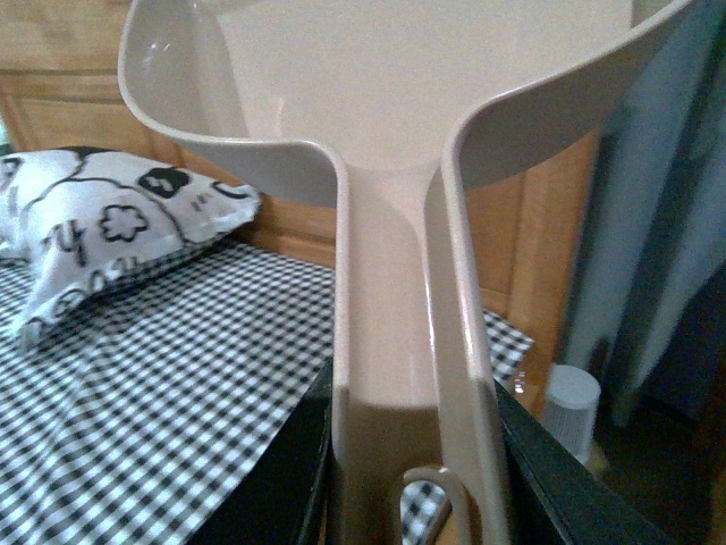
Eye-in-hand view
distance camera pixel x=479, y=58
Answer in a sentence. Answer: Measured from the camera, pixel x=479, y=58 is 7.5 inches away.
Depth comparison between pixel x=267, y=379 and pixel x=617, y=53: which is farther? Answer in a sentence. Answer: Looking at pixel x=267, y=379 and pixel x=617, y=53, the one further back is pixel x=267, y=379.
Pixel x=160, y=337 further away than pixel x=412, y=325? Write 1 for yes and 0 for no. Answer: 1
depth of pixel x=577, y=89
Answer in a sentence. Answer: Pixel x=577, y=89 appears at a camera distance of 4.2 inches.
